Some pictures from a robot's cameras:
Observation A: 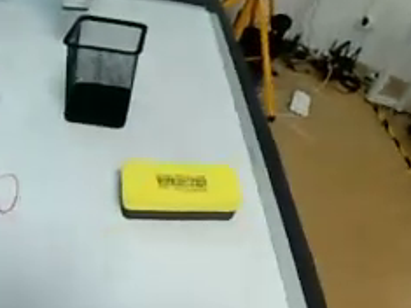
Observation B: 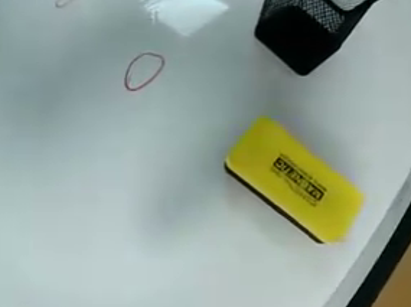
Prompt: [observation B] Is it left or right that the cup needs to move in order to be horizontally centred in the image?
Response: left

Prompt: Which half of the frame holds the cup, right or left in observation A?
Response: left

